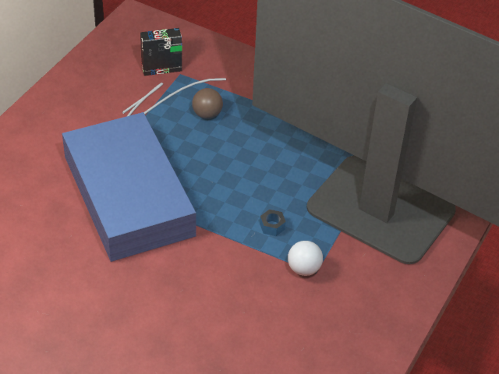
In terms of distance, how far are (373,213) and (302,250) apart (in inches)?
6.95

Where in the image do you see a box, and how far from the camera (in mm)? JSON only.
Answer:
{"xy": [161, 51], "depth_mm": 2092}

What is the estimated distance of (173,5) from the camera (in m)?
3.800

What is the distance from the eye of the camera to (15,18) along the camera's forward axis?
213.8 cm

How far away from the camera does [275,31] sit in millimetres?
1789

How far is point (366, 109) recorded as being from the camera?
5.828ft

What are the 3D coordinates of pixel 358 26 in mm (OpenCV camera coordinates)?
(165, -244, 1677)

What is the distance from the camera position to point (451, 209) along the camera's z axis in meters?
1.903

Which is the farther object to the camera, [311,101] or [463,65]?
[311,101]

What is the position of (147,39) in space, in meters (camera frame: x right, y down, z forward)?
(-0.190, -0.276, 2.067)

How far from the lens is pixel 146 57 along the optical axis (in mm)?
2093

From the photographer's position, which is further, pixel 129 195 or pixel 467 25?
pixel 467 25

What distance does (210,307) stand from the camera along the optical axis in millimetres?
1755

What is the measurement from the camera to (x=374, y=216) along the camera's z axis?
1884 mm

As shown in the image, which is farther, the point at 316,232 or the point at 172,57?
the point at 172,57

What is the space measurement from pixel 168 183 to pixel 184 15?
1.997 meters

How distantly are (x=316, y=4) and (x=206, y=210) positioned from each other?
41.6cm

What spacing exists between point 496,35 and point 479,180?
7.020 feet
